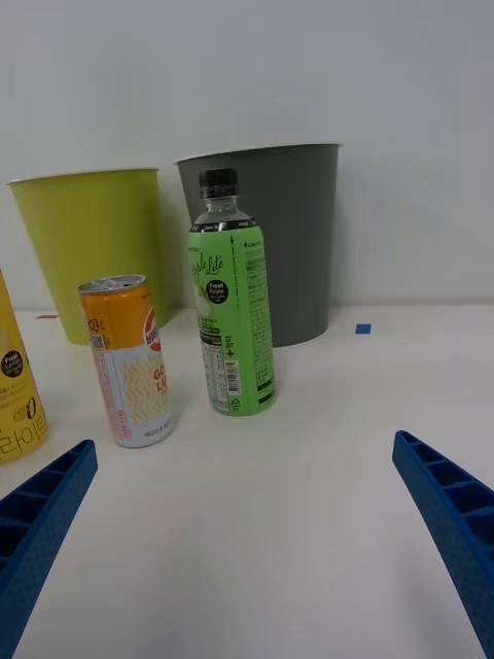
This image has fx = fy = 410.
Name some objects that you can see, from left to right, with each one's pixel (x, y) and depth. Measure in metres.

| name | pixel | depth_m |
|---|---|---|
| yellow-green bin | [86, 227] | 0.509 |
| orange and white can | [122, 331] | 0.295 |
| green bottle | [226, 248] | 0.310 |
| dark gray bin | [289, 191] | 0.433 |

